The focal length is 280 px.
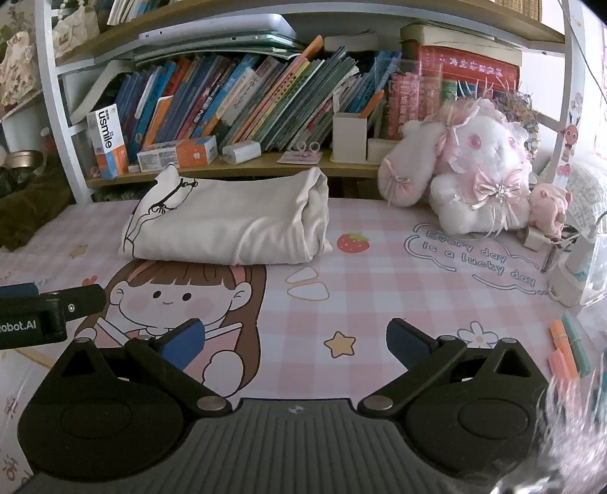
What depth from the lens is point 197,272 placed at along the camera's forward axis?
0.295m

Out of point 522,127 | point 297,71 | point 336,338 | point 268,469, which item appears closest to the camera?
point 268,469

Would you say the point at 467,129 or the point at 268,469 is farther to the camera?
the point at 467,129

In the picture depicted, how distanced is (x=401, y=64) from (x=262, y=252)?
13.55 inches

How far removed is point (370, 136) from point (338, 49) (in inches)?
6.01

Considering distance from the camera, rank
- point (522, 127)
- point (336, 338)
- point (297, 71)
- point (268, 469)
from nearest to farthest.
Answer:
point (268, 469) → point (336, 338) → point (522, 127) → point (297, 71)

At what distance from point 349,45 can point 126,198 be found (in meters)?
0.536

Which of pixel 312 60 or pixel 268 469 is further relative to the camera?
pixel 312 60

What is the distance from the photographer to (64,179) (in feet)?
1.492

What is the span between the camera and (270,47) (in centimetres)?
33.2

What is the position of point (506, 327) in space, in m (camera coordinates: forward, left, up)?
(0.206, -0.201, -0.070)

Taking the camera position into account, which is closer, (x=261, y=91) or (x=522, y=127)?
(x=522, y=127)

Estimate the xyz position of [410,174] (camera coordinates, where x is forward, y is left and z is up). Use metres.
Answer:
(0.336, -0.150, 0.102)

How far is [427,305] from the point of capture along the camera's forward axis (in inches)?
9.46

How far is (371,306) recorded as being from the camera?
0.246 meters

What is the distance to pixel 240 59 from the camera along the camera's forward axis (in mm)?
368

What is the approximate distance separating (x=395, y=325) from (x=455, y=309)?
163 millimetres

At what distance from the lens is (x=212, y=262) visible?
29.1 centimetres

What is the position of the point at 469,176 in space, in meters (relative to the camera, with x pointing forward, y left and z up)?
(0.283, -0.208, 0.092)

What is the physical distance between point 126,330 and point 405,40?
23.84 inches

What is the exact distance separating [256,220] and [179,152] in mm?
258

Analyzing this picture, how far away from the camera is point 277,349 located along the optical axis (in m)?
0.217

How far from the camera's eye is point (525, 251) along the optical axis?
0.946 ft
